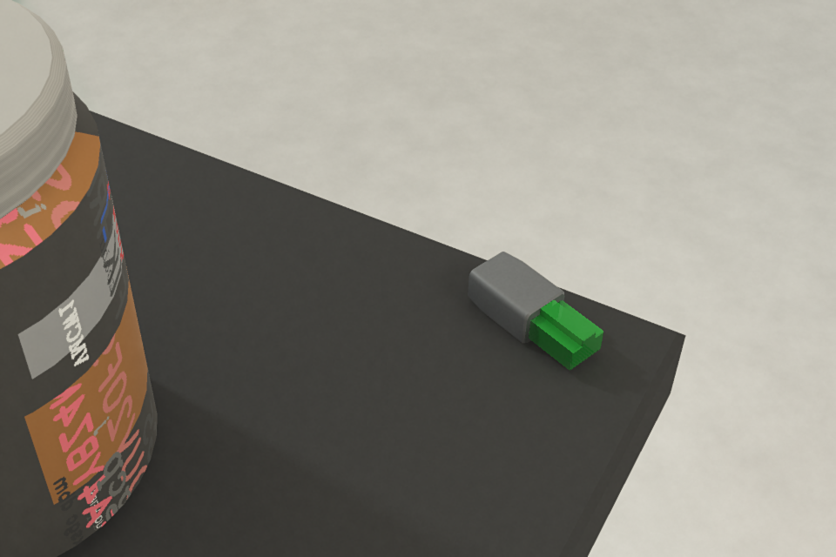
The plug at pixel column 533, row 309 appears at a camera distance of 11.6 inches.
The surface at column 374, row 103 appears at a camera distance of 69.1 inches.
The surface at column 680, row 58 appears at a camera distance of 73.2 inches.
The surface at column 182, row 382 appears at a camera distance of 11.4 inches.
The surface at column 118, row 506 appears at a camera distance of 10.1 inches.
